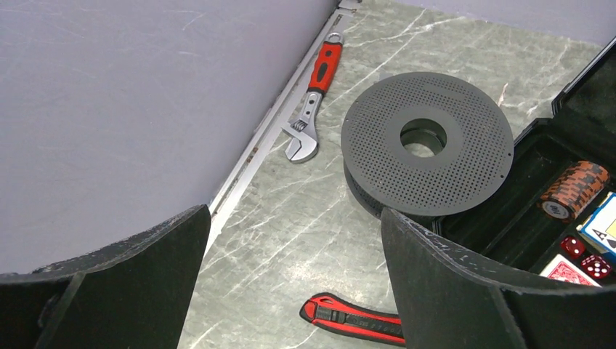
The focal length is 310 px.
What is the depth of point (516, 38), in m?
0.50
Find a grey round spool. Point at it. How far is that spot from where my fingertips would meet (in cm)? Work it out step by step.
Where the fingertips would meet: pixel (294, 213), depth ≈ 14.9 cm
Grey round spool: pixel (426, 105), depth ≈ 39.6 cm
Forward = object depth − fingertip depth = 39.6 − 14.9 = 24.7 cm
Right of the fingertips ≈ 15.7 cm
Down from the fingertips ≈ -10.8 cm
Distance = √(forward² + right² + down²) = √(24.7² + 15.7² + (-10.8)²) = 31.2 cm
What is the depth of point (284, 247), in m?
0.42
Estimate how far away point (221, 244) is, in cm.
43.1
